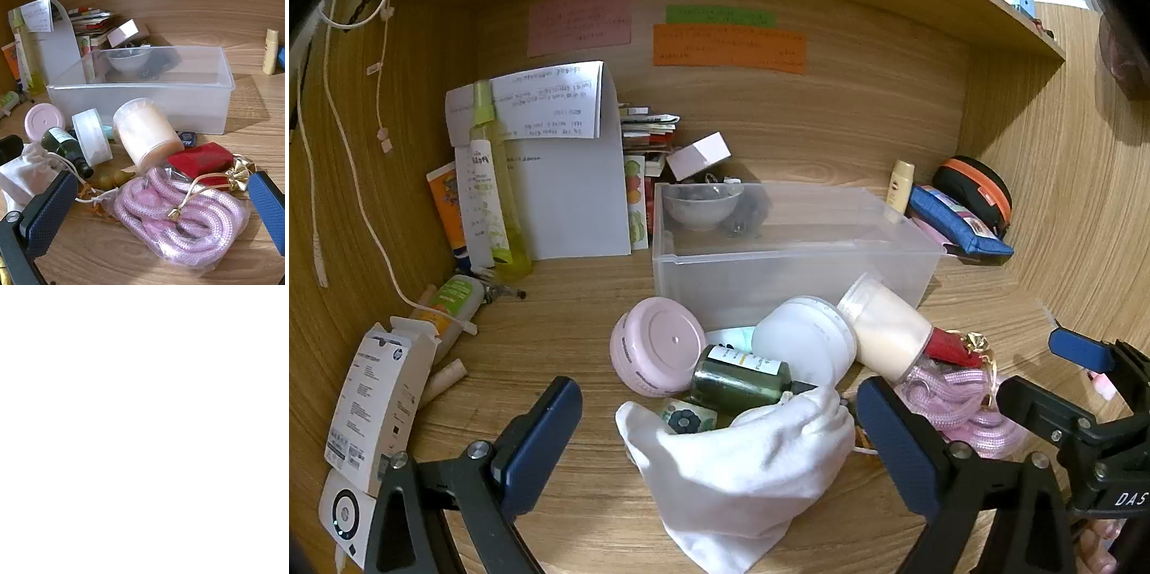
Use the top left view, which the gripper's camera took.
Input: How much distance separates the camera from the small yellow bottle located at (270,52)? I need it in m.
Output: 0.372m.
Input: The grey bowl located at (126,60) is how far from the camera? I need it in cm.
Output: 39.3cm.
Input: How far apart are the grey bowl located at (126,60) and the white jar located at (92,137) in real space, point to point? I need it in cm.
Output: 23.1cm.
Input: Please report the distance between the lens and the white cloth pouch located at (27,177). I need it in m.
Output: 0.153m.
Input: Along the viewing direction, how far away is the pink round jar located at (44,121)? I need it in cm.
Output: 25.0cm.
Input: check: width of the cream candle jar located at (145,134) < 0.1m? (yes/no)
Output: Yes.
